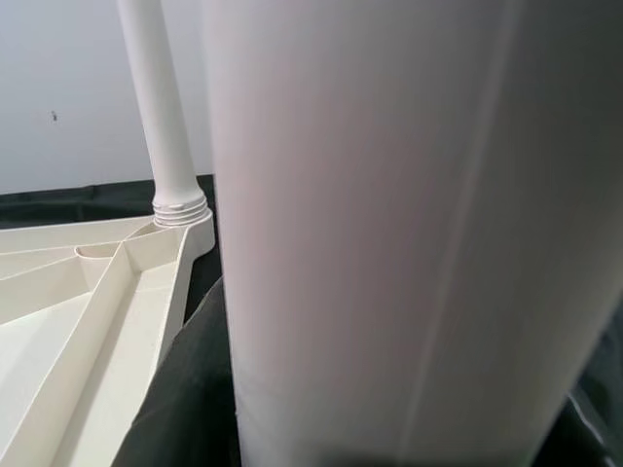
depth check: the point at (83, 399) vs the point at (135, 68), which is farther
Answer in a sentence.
From the camera's viewpoint, the farther of the point at (83, 399) and the point at (135, 68) is the point at (135, 68).

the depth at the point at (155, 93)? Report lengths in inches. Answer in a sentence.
The z-distance from the camera to the point at (155, 93) is 13.4 inches.

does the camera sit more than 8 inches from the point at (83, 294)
yes

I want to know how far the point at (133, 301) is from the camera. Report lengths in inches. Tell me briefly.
The scene depth at the point at (133, 301) is 12.2 inches.

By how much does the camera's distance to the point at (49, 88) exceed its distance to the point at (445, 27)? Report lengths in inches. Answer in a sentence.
From the viewpoint, the point at (49, 88) is farther than the point at (445, 27) by approximately 19.5 inches.

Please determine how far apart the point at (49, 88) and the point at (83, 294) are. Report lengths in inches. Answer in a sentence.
The direct distance between the point at (49, 88) and the point at (83, 294) works out to 14.5 inches.

